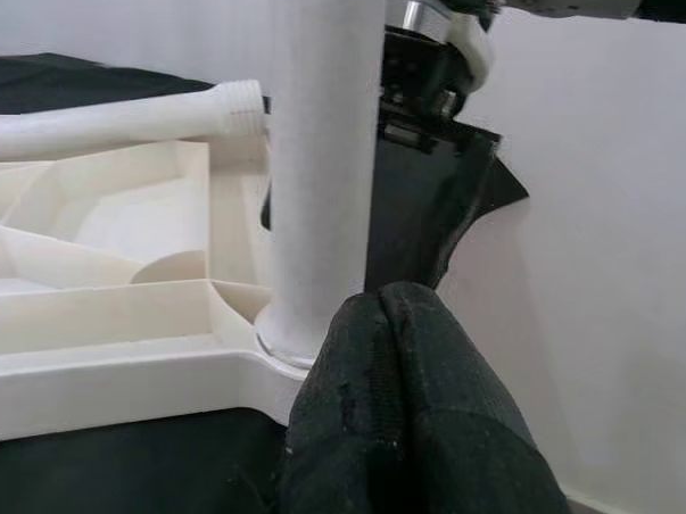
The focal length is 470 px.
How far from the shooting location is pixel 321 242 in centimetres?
19.2

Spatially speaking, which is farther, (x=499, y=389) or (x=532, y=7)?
(x=532, y=7)

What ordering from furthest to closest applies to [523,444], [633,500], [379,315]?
[633,500], [379,315], [523,444]

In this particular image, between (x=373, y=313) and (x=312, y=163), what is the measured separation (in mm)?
115

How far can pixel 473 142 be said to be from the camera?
25.7cm

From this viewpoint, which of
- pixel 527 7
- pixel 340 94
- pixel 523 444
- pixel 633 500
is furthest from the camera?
pixel 633 500

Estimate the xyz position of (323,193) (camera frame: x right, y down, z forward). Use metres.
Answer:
(-0.008, -0.025, 0.188)

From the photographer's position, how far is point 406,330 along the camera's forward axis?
0.239 ft

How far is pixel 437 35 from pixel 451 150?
64 millimetres

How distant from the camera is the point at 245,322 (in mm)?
218

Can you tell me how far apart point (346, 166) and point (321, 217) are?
0.075 ft

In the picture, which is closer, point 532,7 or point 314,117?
point 314,117

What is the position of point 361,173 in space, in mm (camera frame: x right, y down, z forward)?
(7, -34, 190)

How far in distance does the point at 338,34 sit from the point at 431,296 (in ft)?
0.393

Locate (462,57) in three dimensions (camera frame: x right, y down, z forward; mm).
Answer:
(61, -103, 237)

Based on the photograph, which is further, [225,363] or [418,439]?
[225,363]

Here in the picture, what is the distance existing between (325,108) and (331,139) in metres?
0.012

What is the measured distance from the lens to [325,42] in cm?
16.6

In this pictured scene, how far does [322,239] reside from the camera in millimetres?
192

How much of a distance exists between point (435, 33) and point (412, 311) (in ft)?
0.595

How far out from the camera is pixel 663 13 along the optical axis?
244 mm

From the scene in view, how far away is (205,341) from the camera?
0.715ft

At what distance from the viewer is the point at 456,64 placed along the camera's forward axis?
0.780 ft
